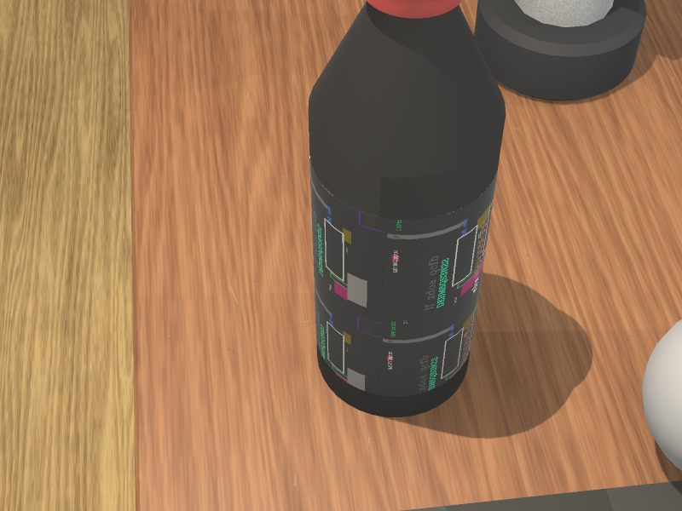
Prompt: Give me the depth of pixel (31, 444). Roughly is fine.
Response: about 144 cm

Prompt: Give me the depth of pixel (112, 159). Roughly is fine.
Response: about 179 cm

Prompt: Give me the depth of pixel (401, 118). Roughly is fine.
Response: about 31 cm

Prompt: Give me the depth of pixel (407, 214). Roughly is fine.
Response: about 33 cm

